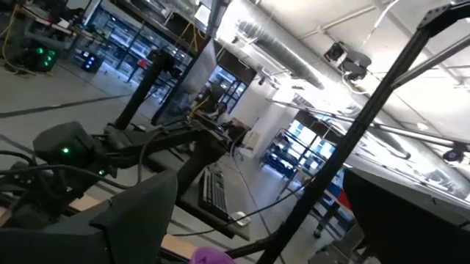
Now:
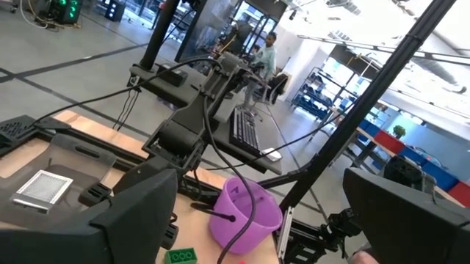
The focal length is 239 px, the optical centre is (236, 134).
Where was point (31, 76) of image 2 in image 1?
out of view
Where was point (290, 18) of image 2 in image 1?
[259, 83]
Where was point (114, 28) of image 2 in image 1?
[88, 79]
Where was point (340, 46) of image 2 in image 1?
[303, 111]
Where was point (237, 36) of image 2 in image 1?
[211, 96]
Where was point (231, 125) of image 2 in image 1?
[201, 187]
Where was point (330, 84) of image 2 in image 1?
[296, 144]
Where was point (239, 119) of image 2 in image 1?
[209, 181]
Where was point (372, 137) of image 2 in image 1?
[336, 198]
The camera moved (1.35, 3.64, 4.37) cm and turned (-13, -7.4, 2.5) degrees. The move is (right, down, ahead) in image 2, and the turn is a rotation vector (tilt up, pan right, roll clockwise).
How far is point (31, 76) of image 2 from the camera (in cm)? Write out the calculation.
Match in image 1: out of view, so can't triangulate
Estimated depth: about 223.8 cm
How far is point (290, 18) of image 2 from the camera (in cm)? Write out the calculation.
Match in image 1: (259, 83)
Lens distortion: small
Corrected for the turn = (259, 83) rotated by (13, 7.4, -2.5) degrees = (290, 19)
Shift in y = 19 - 18 = 1 px, too small to triangulate
Estimated depth: about 505.2 cm
